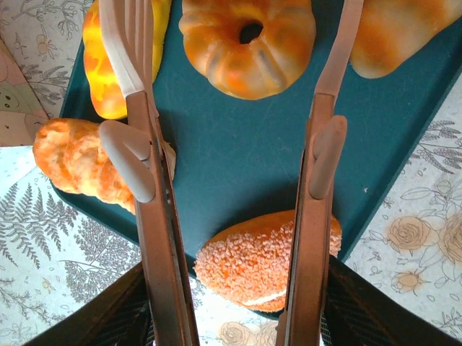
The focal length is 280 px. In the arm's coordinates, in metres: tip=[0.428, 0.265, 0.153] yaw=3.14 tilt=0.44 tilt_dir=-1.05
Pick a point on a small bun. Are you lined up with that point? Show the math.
Small bun: at (242, 263)
Where the gripper would land: (274, 200)
Offset right in the image: about -0.016 m
Offset up in the image: about -0.033 m
Image right, in the arm's axes = (cos(yaw), sin(yaw)) = (cos(3.14), sin(3.14)) = (-1.000, 0.002)
Image up, in the arm's axes = (-sin(yaw), cos(yaw)) = (-0.002, -1.000)
Move = offset right * image right + offset up * image up = -0.016 * (-1.000, 0.002) + (-0.033) * (-0.002, -1.000) = (0.016, 0.033) m
Target = tip + move = (0.428, 0.265) + (0.016, 0.033) = (0.444, 0.298) m
Distance to move = sqrt(0.016^2 + 0.033^2) = 0.037 m
Lined up (within 0.02 m)? 0.037 >= 0.02, so no
